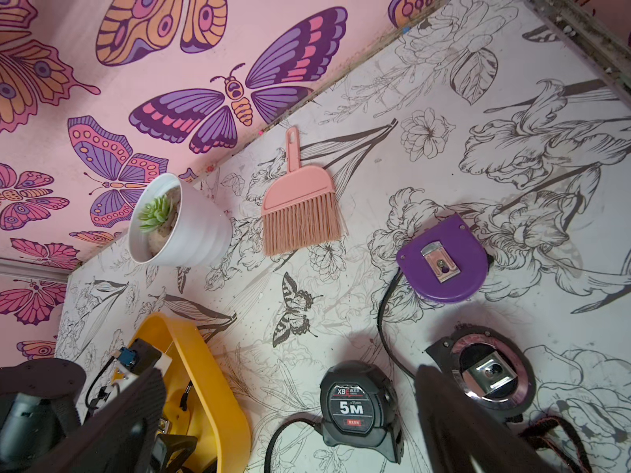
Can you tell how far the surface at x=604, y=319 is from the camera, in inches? 8.8 inches
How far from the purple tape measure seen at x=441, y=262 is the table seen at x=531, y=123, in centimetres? 15.7 centimetres
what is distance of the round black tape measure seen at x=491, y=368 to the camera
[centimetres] 21.6 centimetres
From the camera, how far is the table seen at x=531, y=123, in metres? 0.277 metres
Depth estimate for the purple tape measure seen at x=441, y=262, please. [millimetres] 254 millimetres
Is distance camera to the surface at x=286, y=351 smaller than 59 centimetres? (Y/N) Y
